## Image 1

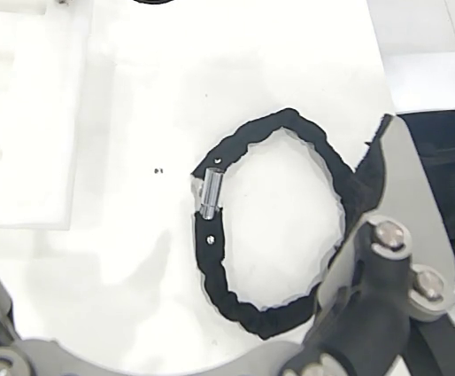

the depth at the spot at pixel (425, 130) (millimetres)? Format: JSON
{"estimate_mm": 878}
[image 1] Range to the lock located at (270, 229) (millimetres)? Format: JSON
{"estimate_mm": 471}
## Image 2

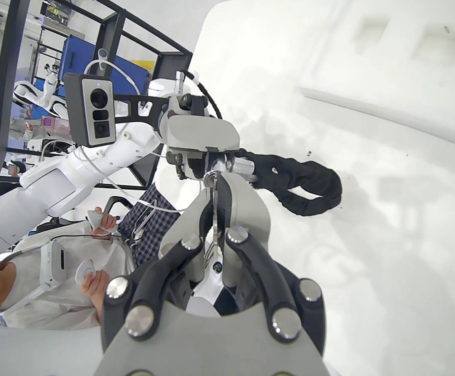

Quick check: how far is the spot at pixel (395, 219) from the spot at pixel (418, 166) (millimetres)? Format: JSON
{"estimate_mm": 77}
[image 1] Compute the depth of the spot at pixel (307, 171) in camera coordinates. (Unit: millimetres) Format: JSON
{"estimate_mm": 494}
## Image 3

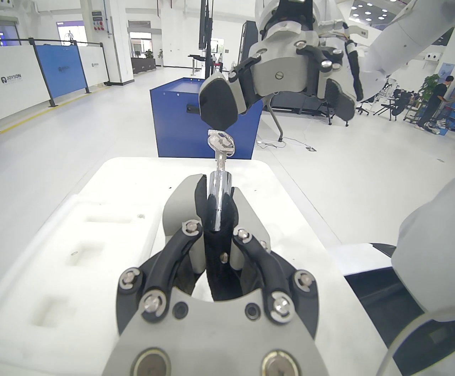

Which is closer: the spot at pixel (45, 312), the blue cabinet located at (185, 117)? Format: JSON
{"estimate": "spot at pixel (45, 312)"}
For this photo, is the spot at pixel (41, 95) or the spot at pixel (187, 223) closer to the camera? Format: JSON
{"estimate": "spot at pixel (187, 223)"}
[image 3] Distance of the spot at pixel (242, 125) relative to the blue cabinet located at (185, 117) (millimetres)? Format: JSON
{"estimate_mm": 220}
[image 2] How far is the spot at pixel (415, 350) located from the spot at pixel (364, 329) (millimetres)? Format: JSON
{"estimate_mm": 66}
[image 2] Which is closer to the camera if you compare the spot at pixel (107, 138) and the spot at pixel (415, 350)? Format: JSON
{"estimate": "spot at pixel (107, 138)"}
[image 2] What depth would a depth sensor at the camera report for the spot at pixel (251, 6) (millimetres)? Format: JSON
{"estimate_mm": 452}
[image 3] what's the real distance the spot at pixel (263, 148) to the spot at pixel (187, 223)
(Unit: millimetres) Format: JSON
{"estimate_mm": 2444}
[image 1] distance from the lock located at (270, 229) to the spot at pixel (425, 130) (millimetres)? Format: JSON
{"estimate_mm": 554}
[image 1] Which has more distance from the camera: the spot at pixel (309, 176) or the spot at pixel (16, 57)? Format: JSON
{"estimate": "spot at pixel (309, 176)"}
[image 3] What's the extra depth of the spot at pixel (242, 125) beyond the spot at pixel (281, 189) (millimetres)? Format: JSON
{"estimate_mm": 105}
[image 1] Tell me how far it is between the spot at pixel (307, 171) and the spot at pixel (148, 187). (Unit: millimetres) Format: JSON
{"estimate_mm": 178}
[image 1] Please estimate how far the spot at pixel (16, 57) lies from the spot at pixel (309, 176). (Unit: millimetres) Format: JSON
{"estimate_mm": 344}
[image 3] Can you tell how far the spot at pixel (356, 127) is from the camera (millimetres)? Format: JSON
{"estimate_mm": 3699}
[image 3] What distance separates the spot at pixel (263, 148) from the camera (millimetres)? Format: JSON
{"estimate_mm": 2361}
